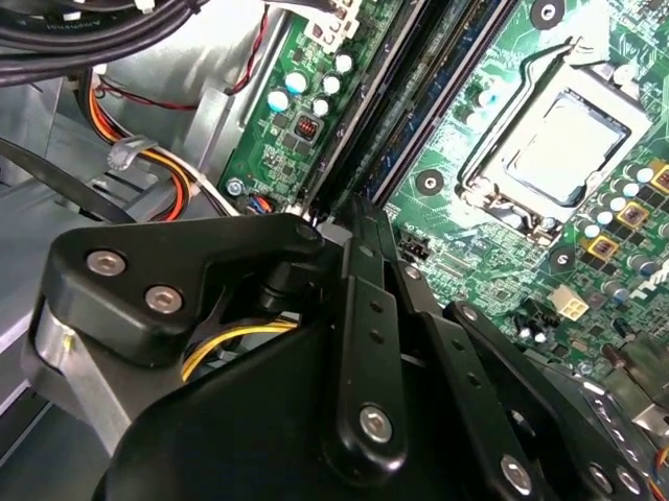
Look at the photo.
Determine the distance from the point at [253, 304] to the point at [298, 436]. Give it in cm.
I'd say 5.3 cm.
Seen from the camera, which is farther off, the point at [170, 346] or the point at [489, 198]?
The point at [489, 198], it's more distant.
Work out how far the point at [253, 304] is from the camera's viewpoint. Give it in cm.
The depth is 11.3 cm.
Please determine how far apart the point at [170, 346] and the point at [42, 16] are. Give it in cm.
Roughly 9.3 cm.
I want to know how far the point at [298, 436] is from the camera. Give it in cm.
It's roughly 6.4 cm from the lens.
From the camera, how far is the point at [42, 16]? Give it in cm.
Roughly 10.3 cm from the viewpoint.
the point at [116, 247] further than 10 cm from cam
Nope.
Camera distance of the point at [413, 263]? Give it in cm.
That's 19.5 cm.
